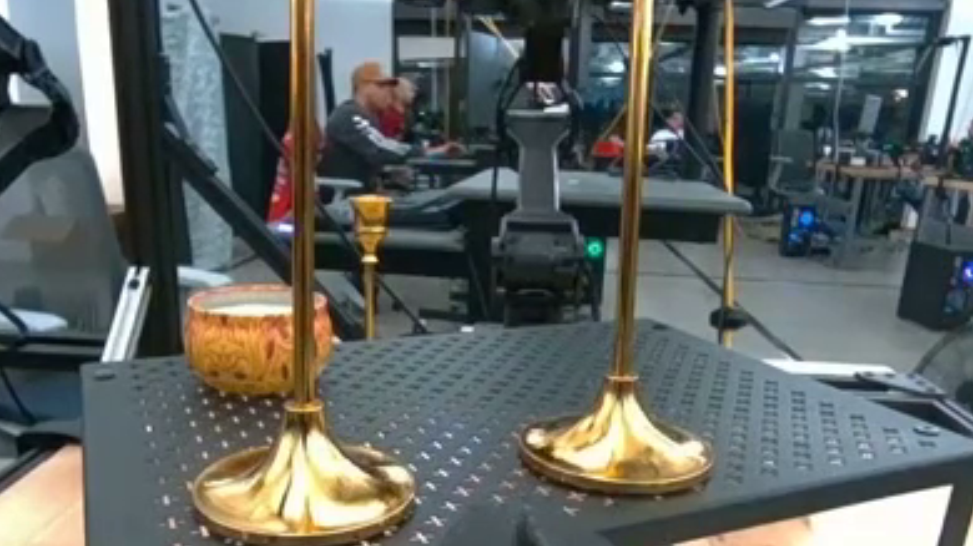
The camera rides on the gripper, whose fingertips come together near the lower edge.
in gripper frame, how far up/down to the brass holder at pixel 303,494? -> down 2.0 inches
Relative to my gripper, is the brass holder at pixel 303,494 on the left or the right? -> left
